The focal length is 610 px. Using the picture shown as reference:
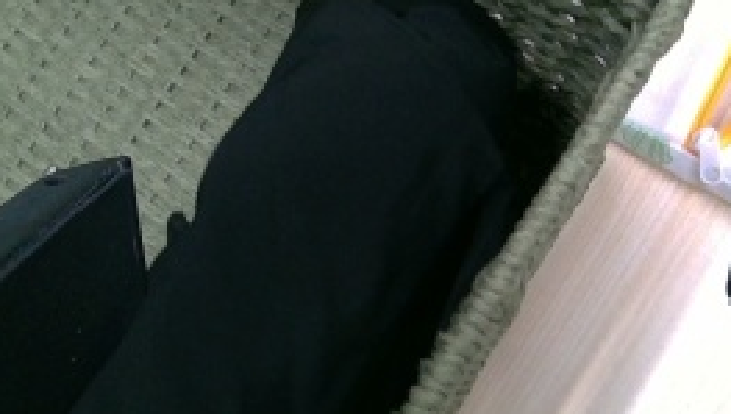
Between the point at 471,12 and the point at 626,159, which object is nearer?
the point at 471,12

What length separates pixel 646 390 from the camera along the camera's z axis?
0.737 ft

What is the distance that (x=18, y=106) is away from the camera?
0.312 metres

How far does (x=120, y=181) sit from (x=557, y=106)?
0.182 meters

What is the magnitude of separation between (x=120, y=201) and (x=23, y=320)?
0.023 metres

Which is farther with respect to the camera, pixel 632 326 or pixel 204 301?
pixel 632 326

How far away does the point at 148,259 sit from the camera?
0.278m

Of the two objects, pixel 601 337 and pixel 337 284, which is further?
pixel 601 337

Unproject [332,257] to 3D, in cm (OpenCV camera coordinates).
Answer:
(-0.9, 1.4, 16.8)

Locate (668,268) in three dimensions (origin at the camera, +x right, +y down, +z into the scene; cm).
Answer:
(11.9, 2.4, 23.1)

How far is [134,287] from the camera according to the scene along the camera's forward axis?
0.091m

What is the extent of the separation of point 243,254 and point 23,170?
0.190m

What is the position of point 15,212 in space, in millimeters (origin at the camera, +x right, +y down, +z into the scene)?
(-43, 1, 76)

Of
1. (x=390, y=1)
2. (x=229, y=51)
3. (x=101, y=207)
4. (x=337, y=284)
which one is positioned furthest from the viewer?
(x=229, y=51)

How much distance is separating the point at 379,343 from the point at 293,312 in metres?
0.026

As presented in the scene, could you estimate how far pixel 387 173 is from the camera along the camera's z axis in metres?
0.169

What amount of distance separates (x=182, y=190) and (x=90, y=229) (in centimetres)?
20.7

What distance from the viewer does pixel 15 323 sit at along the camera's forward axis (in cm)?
6.6

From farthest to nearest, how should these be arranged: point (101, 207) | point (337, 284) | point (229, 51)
point (229, 51) > point (337, 284) > point (101, 207)

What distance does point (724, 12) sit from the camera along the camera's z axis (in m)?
0.244

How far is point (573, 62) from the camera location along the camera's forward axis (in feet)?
0.633

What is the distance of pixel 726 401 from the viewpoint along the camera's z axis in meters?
0.218

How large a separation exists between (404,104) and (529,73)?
7.2cm
